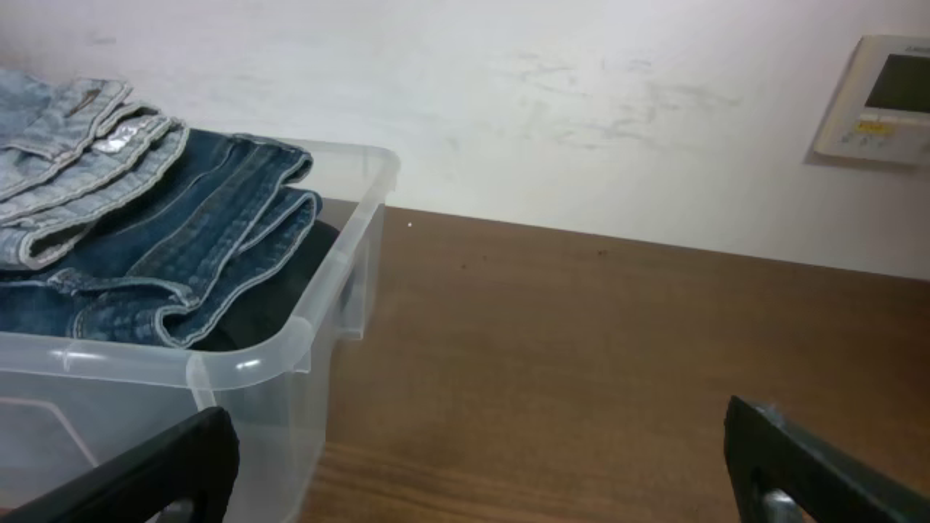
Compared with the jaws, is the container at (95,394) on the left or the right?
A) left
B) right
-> A
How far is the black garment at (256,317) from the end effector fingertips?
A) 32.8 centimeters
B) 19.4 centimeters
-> B
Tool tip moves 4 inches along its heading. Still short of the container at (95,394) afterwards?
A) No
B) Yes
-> A
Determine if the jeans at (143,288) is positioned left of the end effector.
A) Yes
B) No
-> A
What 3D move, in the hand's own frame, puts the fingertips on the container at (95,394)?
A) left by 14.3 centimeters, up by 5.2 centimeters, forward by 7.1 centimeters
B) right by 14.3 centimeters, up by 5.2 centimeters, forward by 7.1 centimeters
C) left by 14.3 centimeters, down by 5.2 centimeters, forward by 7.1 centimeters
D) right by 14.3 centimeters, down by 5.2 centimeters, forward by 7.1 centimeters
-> C
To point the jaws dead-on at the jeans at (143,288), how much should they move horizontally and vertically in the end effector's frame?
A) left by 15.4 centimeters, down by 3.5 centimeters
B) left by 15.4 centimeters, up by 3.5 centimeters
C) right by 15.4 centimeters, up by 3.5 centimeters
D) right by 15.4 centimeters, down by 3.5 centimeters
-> A
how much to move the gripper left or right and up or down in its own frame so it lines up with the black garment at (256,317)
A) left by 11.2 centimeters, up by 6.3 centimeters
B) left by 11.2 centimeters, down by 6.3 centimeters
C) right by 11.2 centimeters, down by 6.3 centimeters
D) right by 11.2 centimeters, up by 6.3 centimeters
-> B
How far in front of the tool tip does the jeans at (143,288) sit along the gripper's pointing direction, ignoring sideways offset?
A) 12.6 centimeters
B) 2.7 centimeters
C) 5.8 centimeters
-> A
